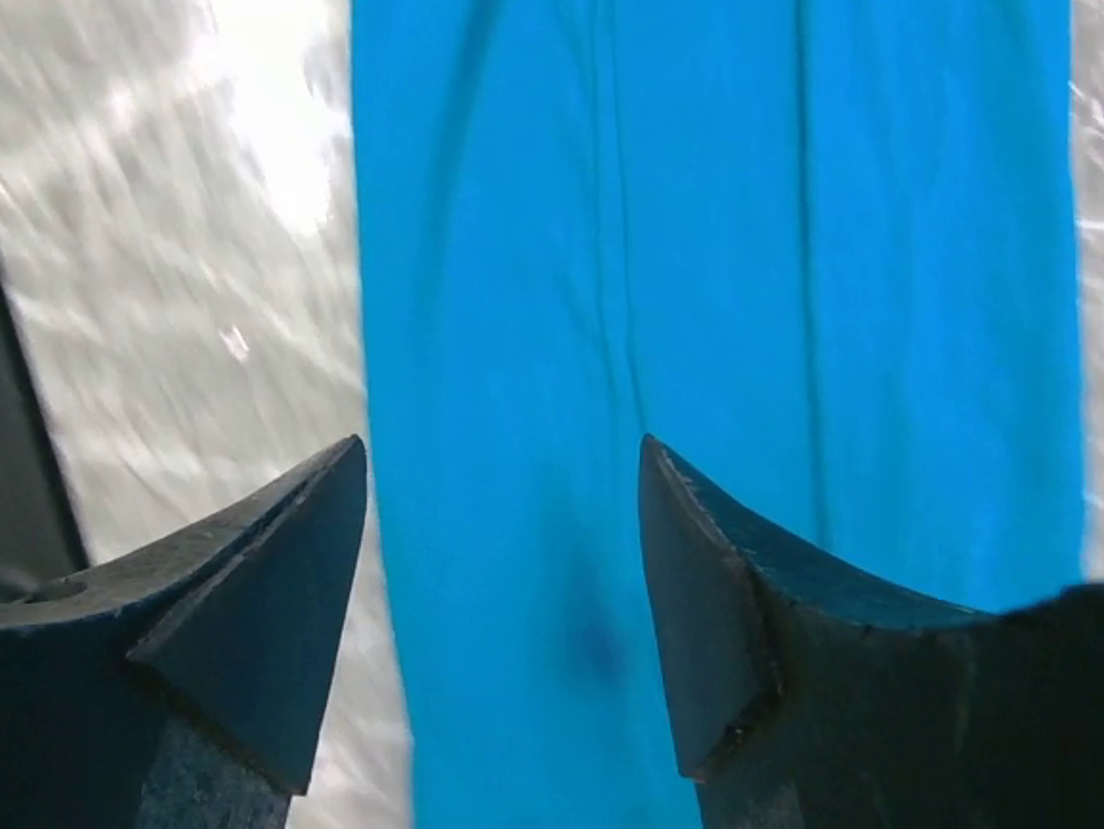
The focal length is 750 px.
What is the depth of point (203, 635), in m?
0.075
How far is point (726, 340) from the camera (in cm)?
26.0
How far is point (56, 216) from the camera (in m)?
0.258
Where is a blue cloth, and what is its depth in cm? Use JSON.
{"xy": [715, 178], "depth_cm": 25.5}
